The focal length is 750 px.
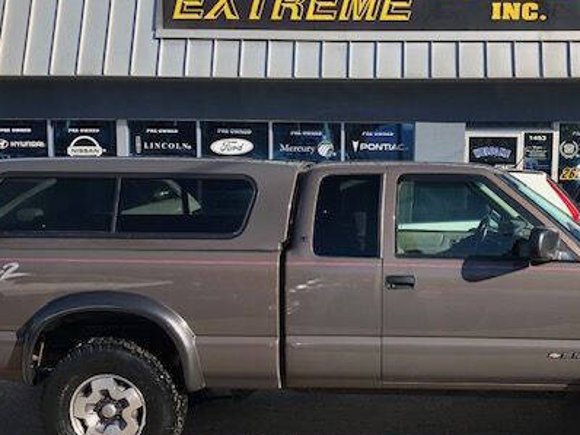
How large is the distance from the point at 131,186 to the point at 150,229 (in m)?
0.28

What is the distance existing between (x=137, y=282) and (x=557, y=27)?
36.1ft

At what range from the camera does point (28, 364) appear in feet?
13.8

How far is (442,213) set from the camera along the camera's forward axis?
164 inches

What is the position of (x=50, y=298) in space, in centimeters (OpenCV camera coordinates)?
(-129, 44, 418)

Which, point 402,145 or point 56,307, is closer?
point 56,307

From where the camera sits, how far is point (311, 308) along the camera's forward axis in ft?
13.2

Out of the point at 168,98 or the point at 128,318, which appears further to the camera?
the point at 168,98

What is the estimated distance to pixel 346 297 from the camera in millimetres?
3992

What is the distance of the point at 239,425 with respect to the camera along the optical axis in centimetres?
497

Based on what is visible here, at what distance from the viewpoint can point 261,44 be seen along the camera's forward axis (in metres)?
13.6

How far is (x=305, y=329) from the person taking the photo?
4.04 meters

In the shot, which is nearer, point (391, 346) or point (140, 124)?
point (391, 346)

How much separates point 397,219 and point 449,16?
32.6 ft

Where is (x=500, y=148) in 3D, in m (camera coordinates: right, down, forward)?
(4.02, -1.33, 14.04)

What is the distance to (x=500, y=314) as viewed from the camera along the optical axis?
152 inches

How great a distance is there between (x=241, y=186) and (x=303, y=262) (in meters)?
0.60

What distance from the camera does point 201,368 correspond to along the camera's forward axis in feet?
13.6

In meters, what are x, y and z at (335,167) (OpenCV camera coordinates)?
(0.26, -0.29, 4.29)

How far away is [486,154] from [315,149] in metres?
3.27

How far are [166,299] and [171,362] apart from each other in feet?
1.58
